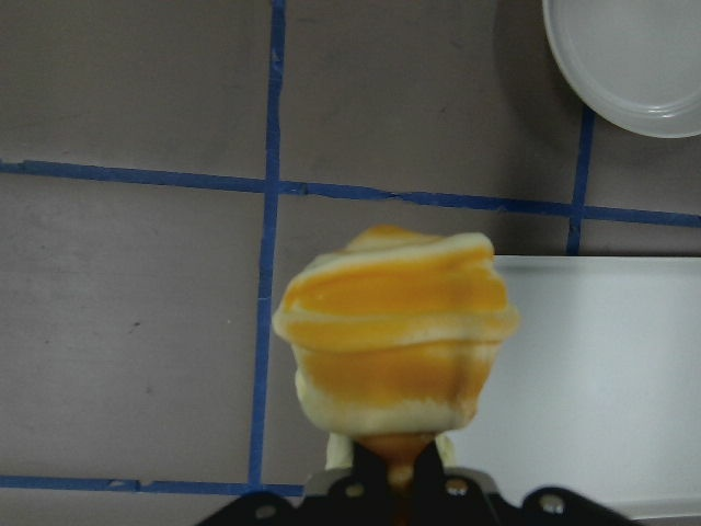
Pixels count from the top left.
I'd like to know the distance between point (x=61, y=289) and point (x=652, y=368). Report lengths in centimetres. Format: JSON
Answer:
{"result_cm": 46.7}
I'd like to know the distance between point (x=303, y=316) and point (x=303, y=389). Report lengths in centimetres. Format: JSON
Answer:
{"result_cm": 2.1}
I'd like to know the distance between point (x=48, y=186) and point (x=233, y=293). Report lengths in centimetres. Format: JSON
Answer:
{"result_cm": 15.1}
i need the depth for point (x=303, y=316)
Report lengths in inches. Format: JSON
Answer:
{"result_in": 5.6}
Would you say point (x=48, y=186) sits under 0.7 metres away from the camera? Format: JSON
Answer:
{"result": true}
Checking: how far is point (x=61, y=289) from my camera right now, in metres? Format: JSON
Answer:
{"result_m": 0.373}
